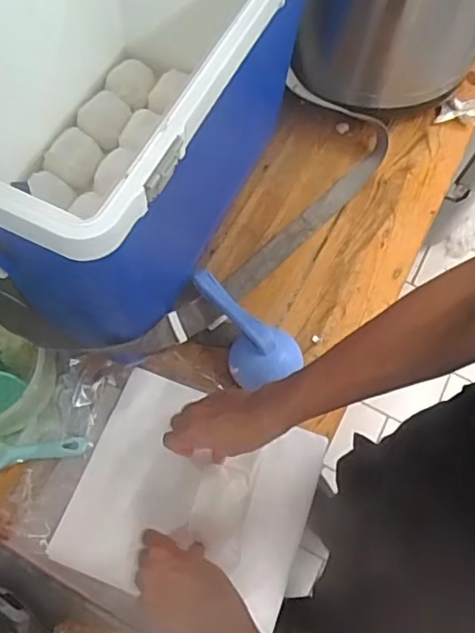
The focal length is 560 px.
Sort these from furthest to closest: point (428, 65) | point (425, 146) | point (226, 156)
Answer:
point (425, 146) → point (428, 65) → point (226, 156)

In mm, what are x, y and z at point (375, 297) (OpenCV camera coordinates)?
(194, -27, 803)

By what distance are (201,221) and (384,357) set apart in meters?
0.358

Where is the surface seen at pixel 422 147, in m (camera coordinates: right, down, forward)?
(0.294, -0.269, 0.908)

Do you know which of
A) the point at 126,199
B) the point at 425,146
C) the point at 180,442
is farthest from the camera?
the point at 425,146

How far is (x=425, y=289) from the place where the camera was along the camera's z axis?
1.565ft

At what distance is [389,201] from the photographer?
86.5 cm

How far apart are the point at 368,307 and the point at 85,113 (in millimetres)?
488

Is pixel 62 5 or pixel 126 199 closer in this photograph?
pixel 126 199

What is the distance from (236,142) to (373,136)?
286 millimetres

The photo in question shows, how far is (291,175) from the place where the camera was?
880mm

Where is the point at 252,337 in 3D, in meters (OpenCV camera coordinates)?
(0.018, 0.026, 0.712)

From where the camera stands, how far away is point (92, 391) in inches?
28.65

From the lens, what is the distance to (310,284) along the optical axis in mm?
811

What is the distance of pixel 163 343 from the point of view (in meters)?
0.706

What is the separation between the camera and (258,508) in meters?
0.667

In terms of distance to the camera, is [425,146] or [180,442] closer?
[180,442]

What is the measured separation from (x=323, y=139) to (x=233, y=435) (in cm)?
53.1

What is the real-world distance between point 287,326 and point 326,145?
1.067 feet

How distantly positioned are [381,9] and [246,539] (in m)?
0.683

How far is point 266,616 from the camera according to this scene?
1.989 ft

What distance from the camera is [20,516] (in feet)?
2.095

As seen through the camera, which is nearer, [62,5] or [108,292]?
[108,292]
